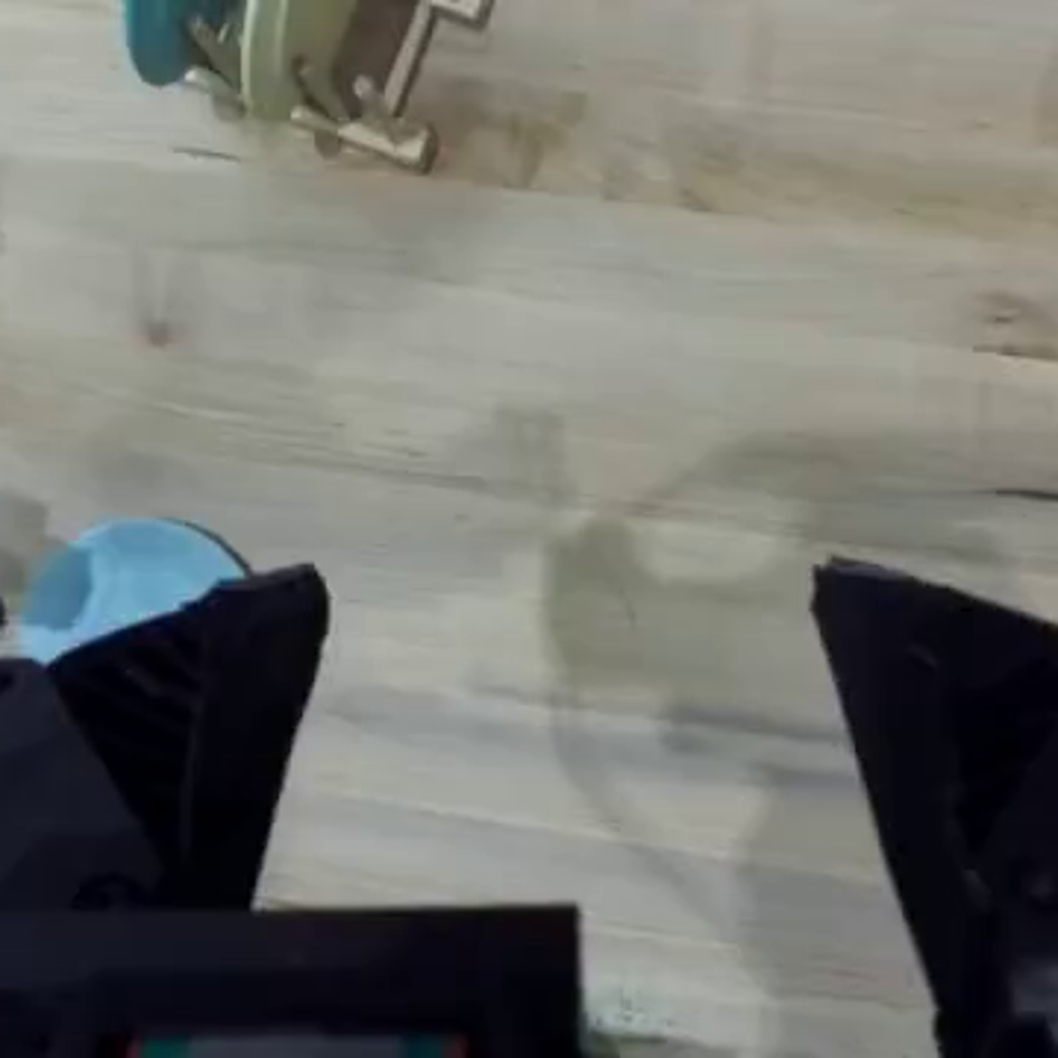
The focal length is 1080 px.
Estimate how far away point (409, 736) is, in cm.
48.7
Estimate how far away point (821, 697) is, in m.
0.475
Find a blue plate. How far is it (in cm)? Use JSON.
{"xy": [113, 574], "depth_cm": 49.1}
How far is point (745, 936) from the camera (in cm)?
47.8
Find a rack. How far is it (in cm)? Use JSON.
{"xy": [315, 45], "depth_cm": 42.8}
